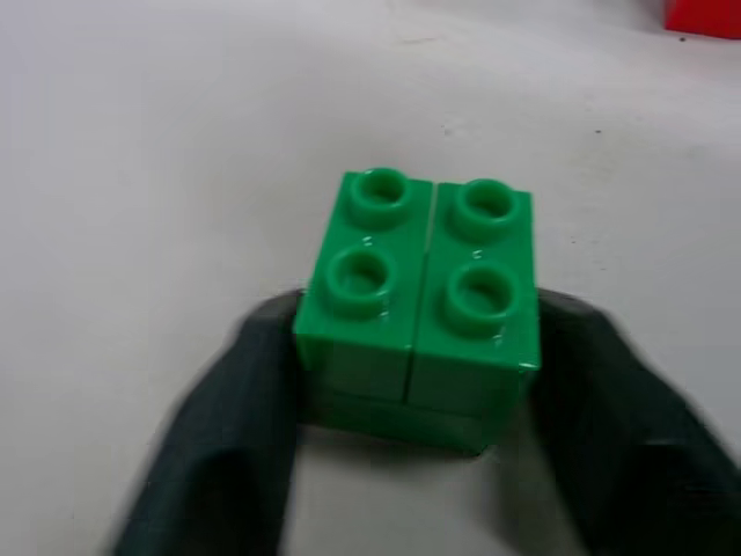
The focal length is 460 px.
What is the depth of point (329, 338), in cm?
6.8
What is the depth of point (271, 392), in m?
0.067
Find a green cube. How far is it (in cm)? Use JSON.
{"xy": [356, 321], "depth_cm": 7.0}
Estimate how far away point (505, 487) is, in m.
0.081
